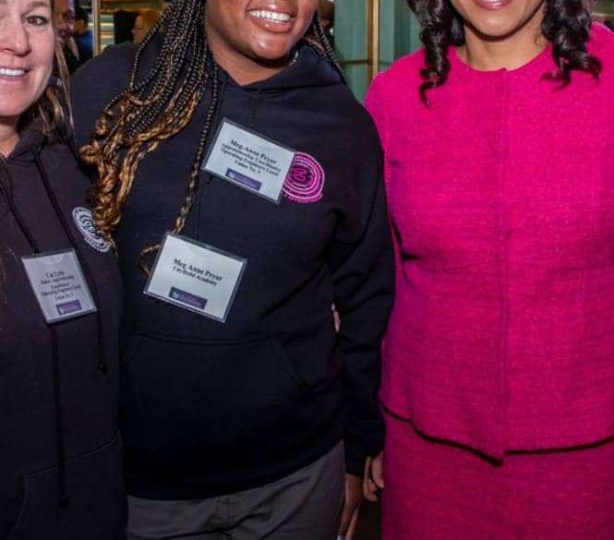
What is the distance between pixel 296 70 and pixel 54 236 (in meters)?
0.55

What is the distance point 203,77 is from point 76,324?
561mm

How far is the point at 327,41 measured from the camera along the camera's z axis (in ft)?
5.89

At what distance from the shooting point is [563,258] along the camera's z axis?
1.61 metres

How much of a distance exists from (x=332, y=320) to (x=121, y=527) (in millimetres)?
505

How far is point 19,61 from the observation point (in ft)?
4.18

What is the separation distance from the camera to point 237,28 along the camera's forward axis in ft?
5.17

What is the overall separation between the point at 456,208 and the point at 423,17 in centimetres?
40

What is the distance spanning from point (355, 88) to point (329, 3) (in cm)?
68

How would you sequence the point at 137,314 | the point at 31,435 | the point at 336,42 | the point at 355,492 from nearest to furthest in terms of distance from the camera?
the point at 31,435 < the point at 137,314 < the point at 355,492 < the point at 336,42

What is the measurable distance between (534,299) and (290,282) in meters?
0.40

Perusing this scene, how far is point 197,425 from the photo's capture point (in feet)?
4.96

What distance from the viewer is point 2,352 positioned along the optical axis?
1.17m

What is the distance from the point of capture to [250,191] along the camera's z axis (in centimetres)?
154

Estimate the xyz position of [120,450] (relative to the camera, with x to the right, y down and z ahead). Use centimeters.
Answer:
(-26, 25, 137)

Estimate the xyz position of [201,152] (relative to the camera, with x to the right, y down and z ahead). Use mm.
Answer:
(-167, -187, 1550)

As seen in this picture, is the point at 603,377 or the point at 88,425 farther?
the point at 603,377

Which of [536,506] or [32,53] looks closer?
[32,53]

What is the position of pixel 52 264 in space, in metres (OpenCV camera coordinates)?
(-0.33, -0.01, 1.26)

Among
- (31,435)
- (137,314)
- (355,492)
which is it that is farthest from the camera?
(355,492)

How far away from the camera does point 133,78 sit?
5.41 ft

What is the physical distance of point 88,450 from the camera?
4.22 ft

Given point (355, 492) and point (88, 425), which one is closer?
point (88, 425)
